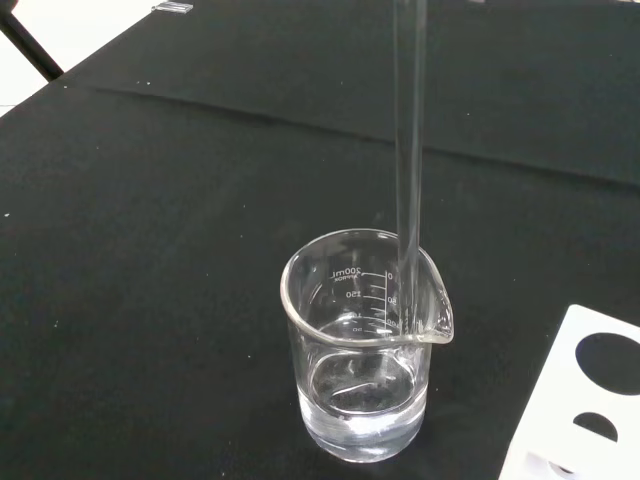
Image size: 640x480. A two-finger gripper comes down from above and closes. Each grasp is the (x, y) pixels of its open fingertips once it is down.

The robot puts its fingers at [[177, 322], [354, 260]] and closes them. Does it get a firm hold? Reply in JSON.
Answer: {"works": false, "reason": "finger_hits_object"}

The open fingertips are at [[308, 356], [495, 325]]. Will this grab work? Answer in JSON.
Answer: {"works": false, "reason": "finger_hits_object"}

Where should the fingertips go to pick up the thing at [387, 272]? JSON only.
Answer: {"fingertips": [[265, 326], [468, 322]]}

